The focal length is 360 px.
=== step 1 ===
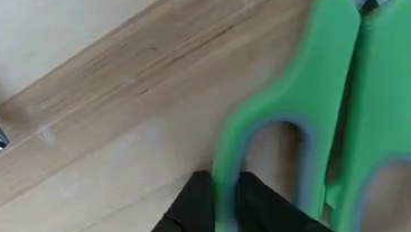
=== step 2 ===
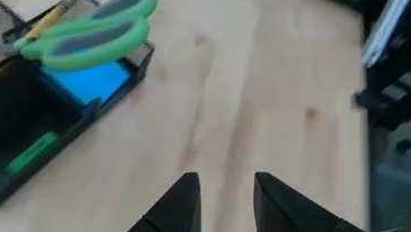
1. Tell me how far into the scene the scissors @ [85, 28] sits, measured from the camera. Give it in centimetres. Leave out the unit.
22.2
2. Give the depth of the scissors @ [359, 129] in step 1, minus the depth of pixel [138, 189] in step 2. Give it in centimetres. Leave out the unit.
-25.0
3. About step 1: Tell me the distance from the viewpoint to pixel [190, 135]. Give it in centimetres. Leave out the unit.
10.4
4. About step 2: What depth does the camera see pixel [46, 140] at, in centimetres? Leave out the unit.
33.2
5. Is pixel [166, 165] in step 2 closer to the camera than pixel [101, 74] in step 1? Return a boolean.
false
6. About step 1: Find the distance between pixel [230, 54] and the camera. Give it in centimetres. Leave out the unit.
9.5
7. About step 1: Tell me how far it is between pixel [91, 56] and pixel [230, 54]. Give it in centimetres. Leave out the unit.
3.6
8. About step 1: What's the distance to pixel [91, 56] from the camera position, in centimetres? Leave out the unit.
9.3
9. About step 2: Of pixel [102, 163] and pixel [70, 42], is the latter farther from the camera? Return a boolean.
false
